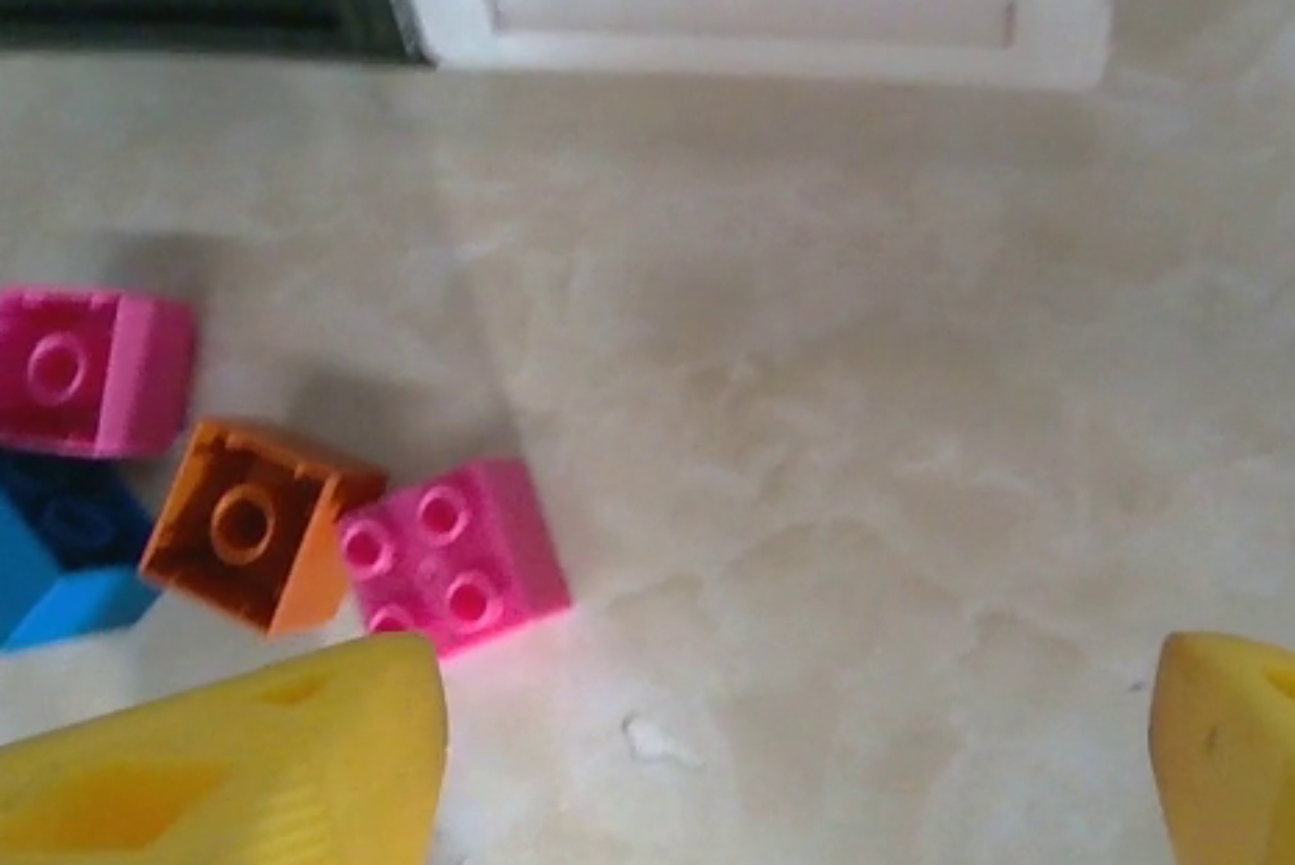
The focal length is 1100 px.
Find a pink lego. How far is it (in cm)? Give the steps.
Position in the image: (454, 557)
Edge pixels: (359, 597), (546, 525)
Span in pixels = sqrt((546 - 359)**2 + (597 - 525)**2) = 200 px
Actual span ~ 3.5 cm
Depth = focal length * actual span / span in pixels = 1100 * 3.5 / 200 = 19.2 cm
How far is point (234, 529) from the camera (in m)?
0.206
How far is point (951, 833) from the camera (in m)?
0.190
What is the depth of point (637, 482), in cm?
21.2
